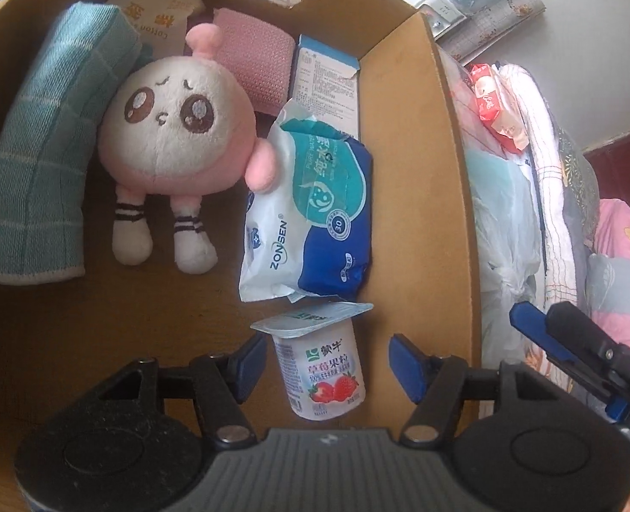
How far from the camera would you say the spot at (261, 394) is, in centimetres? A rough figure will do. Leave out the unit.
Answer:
20
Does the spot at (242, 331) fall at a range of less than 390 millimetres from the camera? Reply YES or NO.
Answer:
YES
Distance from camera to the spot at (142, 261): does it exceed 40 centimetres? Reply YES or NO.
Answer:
NO
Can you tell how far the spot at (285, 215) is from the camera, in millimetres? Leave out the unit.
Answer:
183
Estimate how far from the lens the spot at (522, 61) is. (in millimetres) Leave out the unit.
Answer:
1497
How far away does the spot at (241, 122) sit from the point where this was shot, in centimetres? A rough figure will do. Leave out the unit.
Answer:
16
